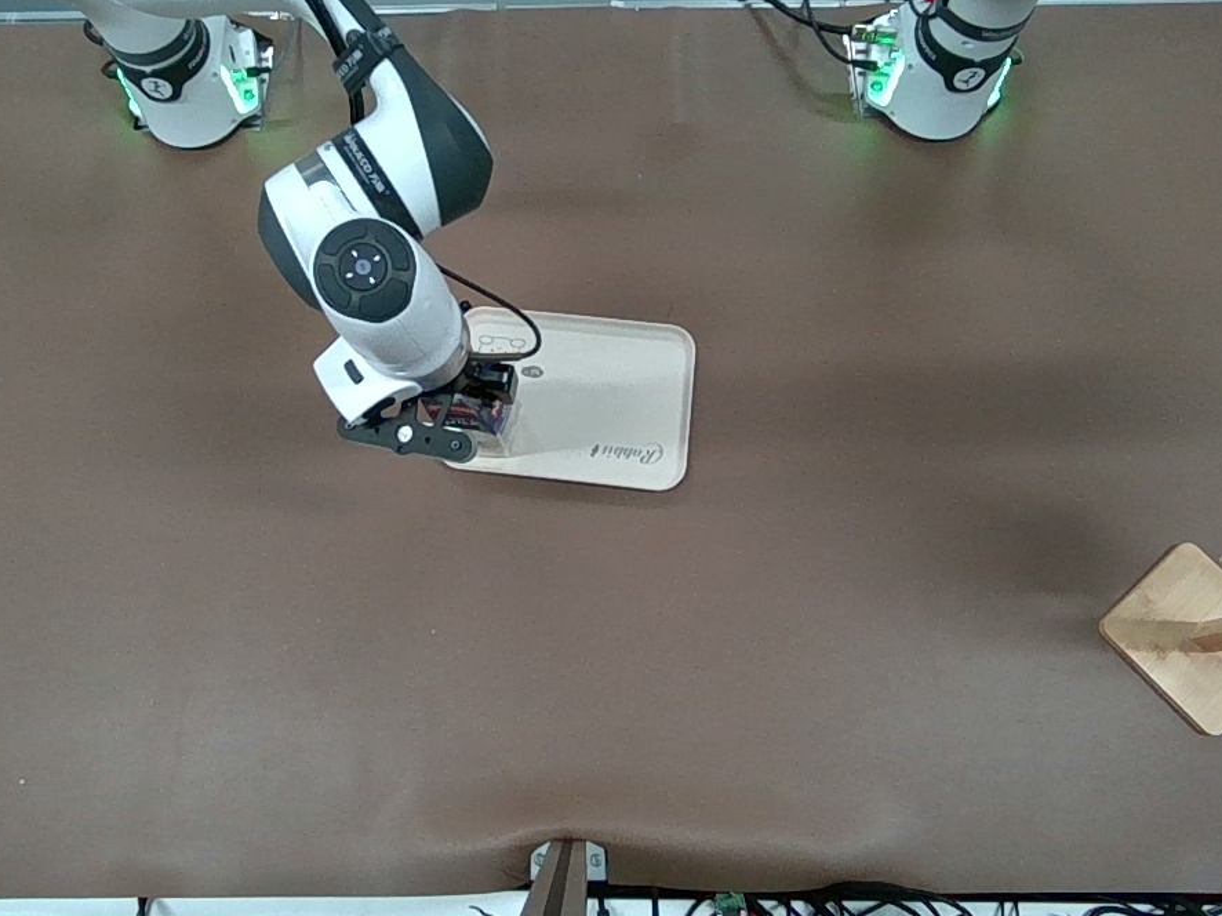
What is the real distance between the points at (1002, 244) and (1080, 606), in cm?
47.6
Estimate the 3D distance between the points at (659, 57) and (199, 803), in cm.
112.9
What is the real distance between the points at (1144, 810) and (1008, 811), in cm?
14.3
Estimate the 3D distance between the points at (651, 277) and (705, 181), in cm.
16.8
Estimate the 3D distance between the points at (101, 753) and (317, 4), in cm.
82.8
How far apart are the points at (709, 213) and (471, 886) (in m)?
0.870
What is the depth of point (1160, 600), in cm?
102.6
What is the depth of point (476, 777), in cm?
98.7
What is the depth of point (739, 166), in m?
1.258
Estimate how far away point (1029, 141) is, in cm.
125.9
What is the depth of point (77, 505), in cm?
110.7
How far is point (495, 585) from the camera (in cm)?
106.2
